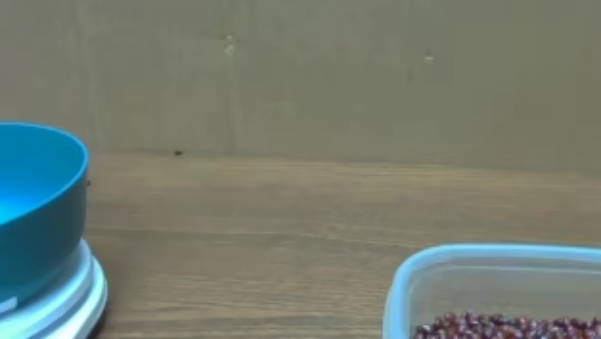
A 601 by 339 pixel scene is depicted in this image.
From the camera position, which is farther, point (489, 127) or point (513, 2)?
point (489, 127)

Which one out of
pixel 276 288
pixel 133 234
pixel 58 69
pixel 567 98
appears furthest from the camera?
pixel 58 69

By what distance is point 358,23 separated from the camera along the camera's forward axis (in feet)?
1.883

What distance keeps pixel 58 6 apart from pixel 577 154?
0.518m

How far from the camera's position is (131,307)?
0.428 m

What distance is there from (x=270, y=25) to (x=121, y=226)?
224 mm

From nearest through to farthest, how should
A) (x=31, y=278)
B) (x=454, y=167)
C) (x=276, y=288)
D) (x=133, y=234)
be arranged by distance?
(x=31, y=278) < (x=276, y=288) < (x=133, y=234) < (x=454, y=167)

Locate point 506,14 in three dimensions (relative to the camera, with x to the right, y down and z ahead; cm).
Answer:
(18.6, -14.0, 54.3)

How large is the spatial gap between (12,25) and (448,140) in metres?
0.437

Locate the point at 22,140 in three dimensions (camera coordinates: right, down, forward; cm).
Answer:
(-18.2, -1.9, 44.1)

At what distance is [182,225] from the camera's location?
0.526 meters

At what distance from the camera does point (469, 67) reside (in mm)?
569

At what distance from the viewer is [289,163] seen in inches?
24.93

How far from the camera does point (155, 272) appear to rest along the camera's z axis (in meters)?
0.465

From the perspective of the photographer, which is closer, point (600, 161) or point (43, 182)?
point (43, 182)

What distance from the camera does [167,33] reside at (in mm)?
615

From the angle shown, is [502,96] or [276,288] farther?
[502,96]

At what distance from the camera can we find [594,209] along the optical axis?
52.1 centimetres

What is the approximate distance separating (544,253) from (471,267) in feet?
0.136

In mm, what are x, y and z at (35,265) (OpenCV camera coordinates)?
(-140, 52, 354)

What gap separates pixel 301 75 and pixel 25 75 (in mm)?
278

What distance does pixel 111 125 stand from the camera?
0.667 m

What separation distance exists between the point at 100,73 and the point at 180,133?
3.73 inches
